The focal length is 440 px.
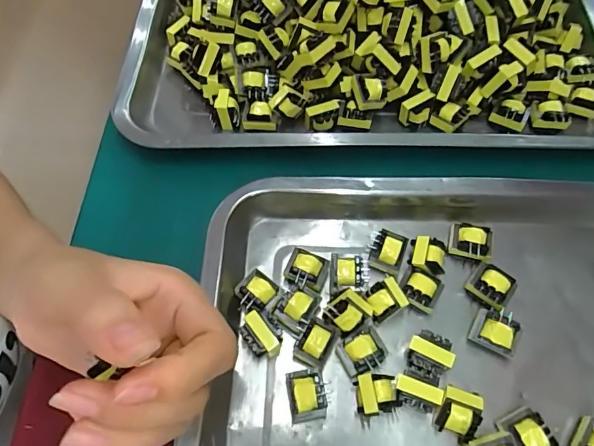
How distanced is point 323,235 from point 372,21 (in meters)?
0.164

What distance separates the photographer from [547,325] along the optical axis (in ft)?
0.863

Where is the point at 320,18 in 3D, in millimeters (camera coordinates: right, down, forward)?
(17, -150, 315)

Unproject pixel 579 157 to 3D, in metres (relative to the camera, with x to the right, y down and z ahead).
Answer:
(0.199, -0.047, 0.304)

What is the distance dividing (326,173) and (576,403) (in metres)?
0.197

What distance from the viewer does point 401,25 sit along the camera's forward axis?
304 millimetres

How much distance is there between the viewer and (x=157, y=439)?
0.179 metres

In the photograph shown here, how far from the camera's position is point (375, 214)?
293 mm

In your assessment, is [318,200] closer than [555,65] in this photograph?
Yes

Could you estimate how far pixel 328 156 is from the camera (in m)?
0.302

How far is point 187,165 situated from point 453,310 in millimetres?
206

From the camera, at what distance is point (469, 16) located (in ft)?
1.038

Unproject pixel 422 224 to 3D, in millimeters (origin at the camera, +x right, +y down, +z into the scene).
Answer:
(85, 1, 293)

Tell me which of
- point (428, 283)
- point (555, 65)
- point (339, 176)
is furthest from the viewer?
point (555, 65)

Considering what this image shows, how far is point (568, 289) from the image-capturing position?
0.267 m

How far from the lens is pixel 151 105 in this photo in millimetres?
349

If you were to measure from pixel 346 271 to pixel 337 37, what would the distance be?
16.8 cm

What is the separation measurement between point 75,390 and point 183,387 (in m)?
0.037

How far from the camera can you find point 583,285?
268 mm

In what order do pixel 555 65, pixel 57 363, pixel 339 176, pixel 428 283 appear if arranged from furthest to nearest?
pixel 555 65
pixel 339 176
pixel 428 283
pixel 57 363

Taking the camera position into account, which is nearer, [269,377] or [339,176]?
[269,377]

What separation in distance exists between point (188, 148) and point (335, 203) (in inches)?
4.43

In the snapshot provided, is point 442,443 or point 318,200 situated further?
point 318,200
